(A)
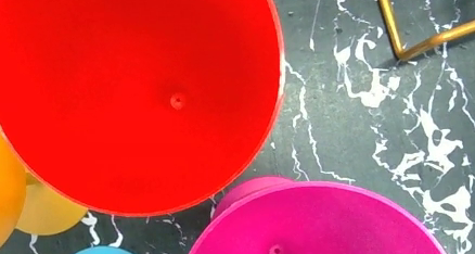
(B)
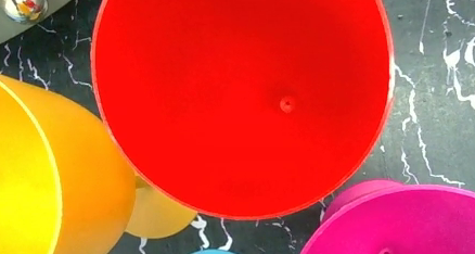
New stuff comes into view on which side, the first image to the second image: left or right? left
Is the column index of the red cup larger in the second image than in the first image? yes
